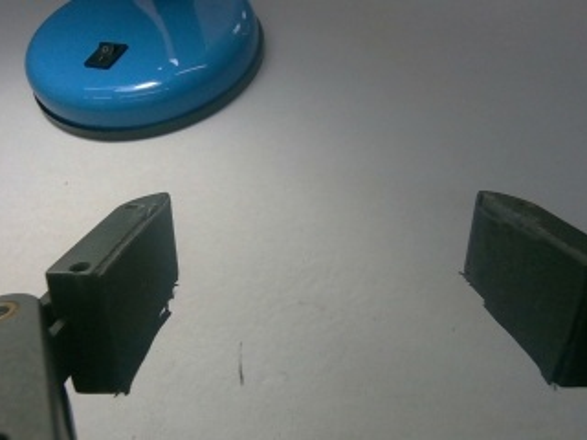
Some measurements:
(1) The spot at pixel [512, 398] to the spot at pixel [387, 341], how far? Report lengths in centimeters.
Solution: about 4.2 centimeters
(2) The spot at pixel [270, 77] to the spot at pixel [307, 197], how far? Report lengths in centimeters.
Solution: about 9.1 centimeters
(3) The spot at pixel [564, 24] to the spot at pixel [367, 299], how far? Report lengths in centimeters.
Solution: about 22.2 centimeters
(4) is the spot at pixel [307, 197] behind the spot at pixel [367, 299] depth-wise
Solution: yes
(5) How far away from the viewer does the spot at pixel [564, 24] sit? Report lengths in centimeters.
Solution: about 24.2 centimeters
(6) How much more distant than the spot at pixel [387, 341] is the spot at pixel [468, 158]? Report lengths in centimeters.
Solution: about 4.5 centimeters
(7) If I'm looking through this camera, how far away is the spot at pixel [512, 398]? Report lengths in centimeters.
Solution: about 12.8 centimeters
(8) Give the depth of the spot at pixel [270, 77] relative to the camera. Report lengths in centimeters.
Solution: about 23.3 centimeters
